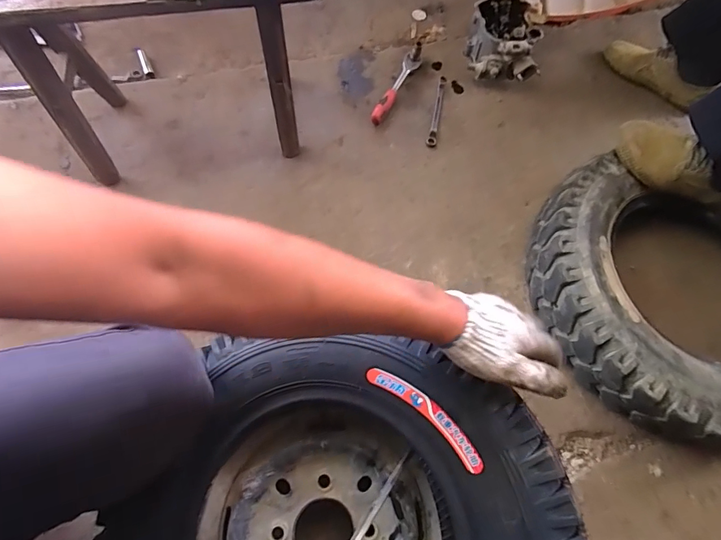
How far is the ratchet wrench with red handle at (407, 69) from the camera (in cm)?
90.7
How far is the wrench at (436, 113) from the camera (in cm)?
89.3
